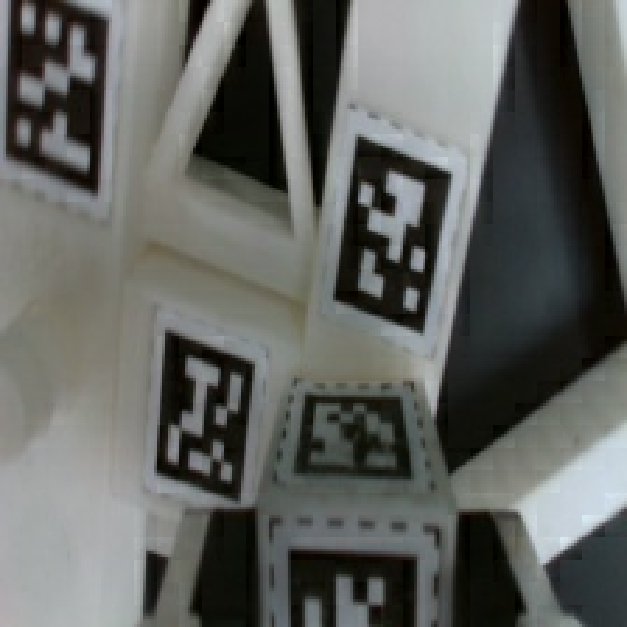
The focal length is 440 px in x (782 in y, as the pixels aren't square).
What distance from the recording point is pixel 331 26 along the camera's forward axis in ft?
0.59

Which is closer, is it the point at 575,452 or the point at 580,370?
the point at 575,452

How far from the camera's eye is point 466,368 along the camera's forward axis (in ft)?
0.66

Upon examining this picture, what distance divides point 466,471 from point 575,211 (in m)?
0.08

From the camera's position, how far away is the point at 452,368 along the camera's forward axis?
0.20m

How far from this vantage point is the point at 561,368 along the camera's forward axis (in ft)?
0.66

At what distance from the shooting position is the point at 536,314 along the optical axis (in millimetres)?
198

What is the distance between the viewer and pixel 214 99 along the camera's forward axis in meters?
0.19

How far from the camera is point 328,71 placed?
18.3cm

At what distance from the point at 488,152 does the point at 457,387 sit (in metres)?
0.06

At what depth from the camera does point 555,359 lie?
0.658ft

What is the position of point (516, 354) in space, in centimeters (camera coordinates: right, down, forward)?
(9.0, 1.2, 20.1)

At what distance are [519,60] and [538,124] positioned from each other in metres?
0.02

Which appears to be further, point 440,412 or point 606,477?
point 440,412

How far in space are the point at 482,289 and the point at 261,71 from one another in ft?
0.36

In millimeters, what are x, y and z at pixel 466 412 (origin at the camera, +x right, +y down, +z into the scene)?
(69, 27, 205)

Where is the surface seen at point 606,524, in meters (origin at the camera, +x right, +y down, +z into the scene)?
(0.137, 0.058, 0.211)

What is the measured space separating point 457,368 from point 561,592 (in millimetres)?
85

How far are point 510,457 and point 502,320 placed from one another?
0.03 meters

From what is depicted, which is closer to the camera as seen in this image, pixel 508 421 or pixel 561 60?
pixel 561 60

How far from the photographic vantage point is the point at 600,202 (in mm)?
189
